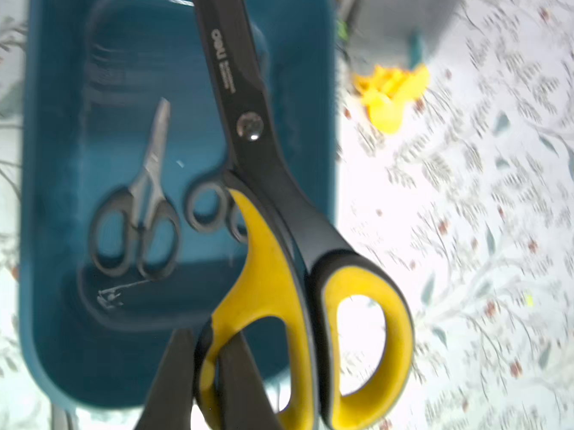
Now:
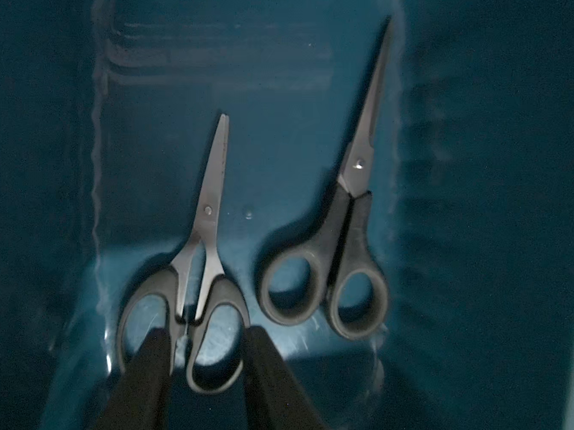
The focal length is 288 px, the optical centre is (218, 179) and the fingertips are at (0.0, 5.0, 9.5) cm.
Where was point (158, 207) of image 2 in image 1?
[118, 158]
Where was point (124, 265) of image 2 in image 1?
[95, 193]
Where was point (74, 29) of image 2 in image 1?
[77, 38]
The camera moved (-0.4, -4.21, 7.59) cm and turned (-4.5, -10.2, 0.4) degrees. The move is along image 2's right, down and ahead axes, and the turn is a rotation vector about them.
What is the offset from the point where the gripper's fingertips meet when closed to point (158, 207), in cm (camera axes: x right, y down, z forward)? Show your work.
Same point in image 1: (118, 158)
Lens distortion: small
Corrected for the turn = (118, 158) rotated by (4.5, 10.2, -0.4) degrees = (172, 137)
Shift in y = 137 - 207 = -70 px
Pixels from centre = 137 - 179 = -42 px
Depth = (focal length * move down - pixels from centre * move ahead) / shift = (288 * (-4.21) - (-42) * 7.59) / (-70) = (-1212.48 - (-318.78)) / (-70) = -893.7 / (-70) = 12.8 cm
Right of the camera = (x - centre x) * depth / focal length = (158 - 218) * 12.8 / 288 = -2.7 cm
Down from the camera = (y - centre y) * depth / focal length = (207 - 179) * 12.8 / 288 = 1.2 cm
Offset = (right, down, depth) - fingertips = (-2.7, 1.2, 12.8) - (0.0, 5.0, 9.5) = (-2.7, -3.8, 3.3) cm
Is that point where the fingertips would close? no
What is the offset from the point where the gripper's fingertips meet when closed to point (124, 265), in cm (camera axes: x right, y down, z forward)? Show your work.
Same point in image 1: (95, 193)
Lens distortion: small
Corrected for the turn = (95, 193) rotated by (4.5, 10.2, -0.4) degrees = (152, 171)
Shift in y = 171 - 265 = -94 px
Pixels from centre = 171 - 179 = -8 px
Depth = (focal length * move down - pixels from centre * move ahead) / shift = (288 * (-4.21) - (-8) * 7.59) / (-94) = (-1212.48 - (-60.72)) / (-94) = -1151.76 / (-94) = 12.3 cm
Right of the camera: about -4.0 cm
Down from the camera: about 3.4 cm
Offset = (right, down, depth) - fingertips = (-4.0, 3.4, 12.3) - (0.0, 5.0, 9.5) = (-4.0, -1.6, 2.8) cm
Is that point where the fingertips would close? no
